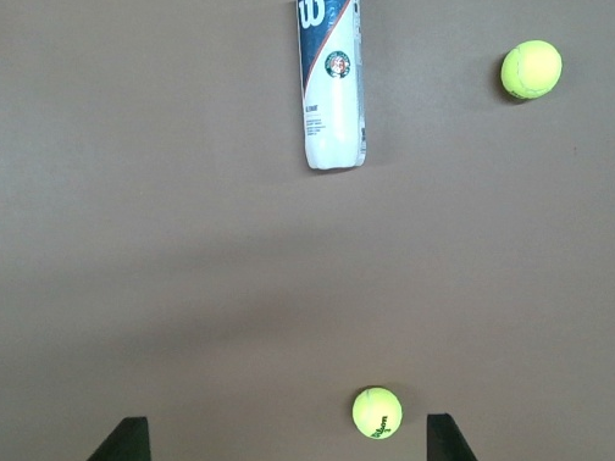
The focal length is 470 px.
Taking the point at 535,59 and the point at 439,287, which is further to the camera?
the point at 439,287

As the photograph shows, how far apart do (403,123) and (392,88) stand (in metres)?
0.047

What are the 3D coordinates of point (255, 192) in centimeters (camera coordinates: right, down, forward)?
(-6.9, -5.1, 63.7)

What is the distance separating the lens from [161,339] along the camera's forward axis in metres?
0.677

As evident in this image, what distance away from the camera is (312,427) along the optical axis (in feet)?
2.259

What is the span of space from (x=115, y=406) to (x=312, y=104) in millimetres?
523

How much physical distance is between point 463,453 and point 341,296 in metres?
0.536

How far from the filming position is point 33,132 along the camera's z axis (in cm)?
63.7

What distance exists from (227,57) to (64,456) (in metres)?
0.637

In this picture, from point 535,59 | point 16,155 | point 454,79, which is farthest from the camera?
point 16,155

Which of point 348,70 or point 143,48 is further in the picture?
point 143,48

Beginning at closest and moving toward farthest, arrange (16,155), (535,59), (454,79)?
1. (535,59)
2. (454,79)
3. (16,155)

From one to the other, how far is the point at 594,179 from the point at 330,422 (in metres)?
0.499

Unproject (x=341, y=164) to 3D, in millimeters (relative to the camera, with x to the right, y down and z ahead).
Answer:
(40, -79, 569)

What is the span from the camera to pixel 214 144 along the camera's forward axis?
629 mm

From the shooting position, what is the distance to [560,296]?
2.101ft

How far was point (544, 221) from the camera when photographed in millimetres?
625

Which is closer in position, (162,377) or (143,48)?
(143,48)

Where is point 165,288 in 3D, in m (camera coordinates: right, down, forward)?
(-0.199, 0.082, 0.664)

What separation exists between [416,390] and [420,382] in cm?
1.4

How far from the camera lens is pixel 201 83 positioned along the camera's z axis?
0.618m

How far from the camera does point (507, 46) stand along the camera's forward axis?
23.37 inches

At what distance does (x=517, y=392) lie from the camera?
66.5cm
